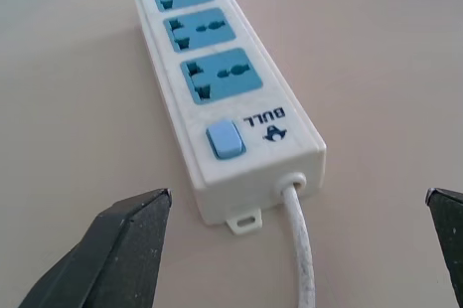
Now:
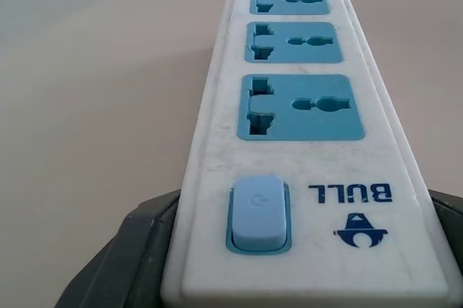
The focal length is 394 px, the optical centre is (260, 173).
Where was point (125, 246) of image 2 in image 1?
on the gripper
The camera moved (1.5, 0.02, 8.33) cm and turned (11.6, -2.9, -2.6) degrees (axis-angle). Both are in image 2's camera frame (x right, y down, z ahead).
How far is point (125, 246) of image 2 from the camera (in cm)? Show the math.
Match in image 1: it moves with the camera, so can't triangulate
Estimated depth ≈ 6.9 cm
